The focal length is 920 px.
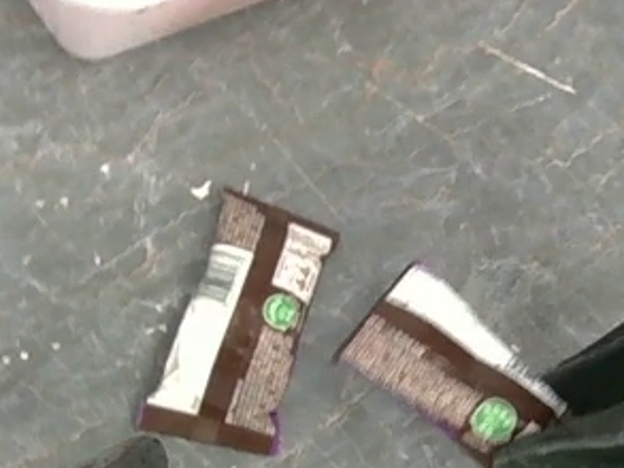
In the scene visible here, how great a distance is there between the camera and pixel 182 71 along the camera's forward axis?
0.500 meters

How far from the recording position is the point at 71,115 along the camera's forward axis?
47.0 cm

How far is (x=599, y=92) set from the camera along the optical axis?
58.9 cm

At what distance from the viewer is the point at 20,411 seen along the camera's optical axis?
40.4 cm

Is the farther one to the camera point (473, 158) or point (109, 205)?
point (473, 158)

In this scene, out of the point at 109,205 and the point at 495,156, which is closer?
the point at 109,205

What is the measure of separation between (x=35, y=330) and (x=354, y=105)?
21.2 centimetres

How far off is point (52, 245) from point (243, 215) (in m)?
0.088

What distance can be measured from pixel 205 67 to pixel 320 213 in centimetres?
9.8

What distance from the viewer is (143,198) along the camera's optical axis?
46.3cm

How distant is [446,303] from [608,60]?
0.312m

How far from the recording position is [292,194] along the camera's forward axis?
48.9 cm

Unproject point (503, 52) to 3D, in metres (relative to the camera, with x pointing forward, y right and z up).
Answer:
(0.576, 0.120, 0.113)

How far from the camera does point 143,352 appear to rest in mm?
430

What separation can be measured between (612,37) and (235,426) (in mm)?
380

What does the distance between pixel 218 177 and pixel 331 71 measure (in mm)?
98

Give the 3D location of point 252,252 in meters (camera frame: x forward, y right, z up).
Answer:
(0.444, -0.027, -0.009)

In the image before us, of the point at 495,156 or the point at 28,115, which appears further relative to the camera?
the point at 495,156

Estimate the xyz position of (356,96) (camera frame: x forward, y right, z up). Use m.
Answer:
(0.527, 0.027, 0.076)

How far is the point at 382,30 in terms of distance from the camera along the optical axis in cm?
55.3

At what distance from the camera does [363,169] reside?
50.8 cm
